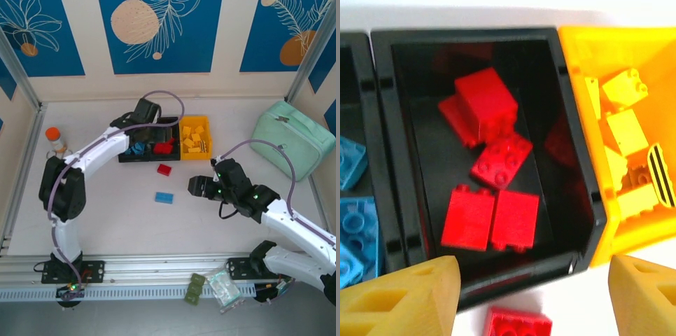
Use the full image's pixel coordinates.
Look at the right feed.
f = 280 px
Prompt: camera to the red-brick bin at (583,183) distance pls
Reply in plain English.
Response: It's about 17.7 centimetres away.

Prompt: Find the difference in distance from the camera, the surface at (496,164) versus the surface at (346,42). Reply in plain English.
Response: The surface at (496,164) sits 6.2 centimetres further back.

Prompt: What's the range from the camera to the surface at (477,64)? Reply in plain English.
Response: It's about 20.7 centimetres away.

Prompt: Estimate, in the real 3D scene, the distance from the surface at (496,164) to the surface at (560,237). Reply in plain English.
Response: That's roughly 8.2 centimetres.

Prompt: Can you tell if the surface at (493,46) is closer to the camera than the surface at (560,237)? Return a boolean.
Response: True

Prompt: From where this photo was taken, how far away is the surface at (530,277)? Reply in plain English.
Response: I'd say 19.7 centimetres.

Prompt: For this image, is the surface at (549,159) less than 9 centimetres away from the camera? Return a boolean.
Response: False

